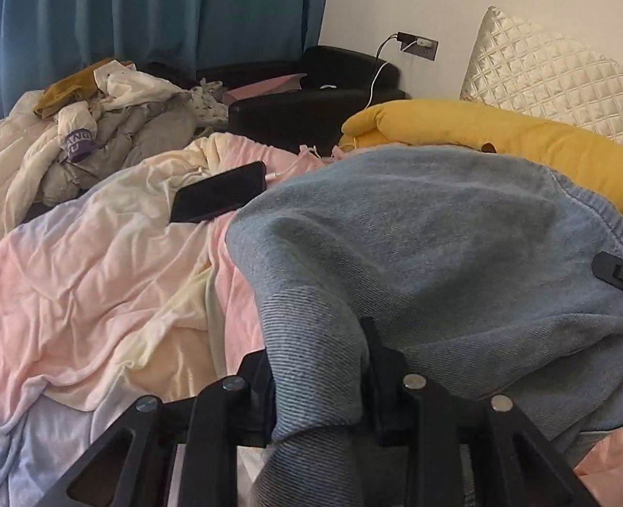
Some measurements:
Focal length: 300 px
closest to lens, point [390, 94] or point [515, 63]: point [515, 63]
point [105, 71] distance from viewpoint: 27 inches
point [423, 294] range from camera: 5 inches
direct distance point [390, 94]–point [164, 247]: 40 inches
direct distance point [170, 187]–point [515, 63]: 37 inches
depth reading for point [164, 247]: 14 inches
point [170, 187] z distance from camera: 17 inches
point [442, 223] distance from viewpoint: 6 inches
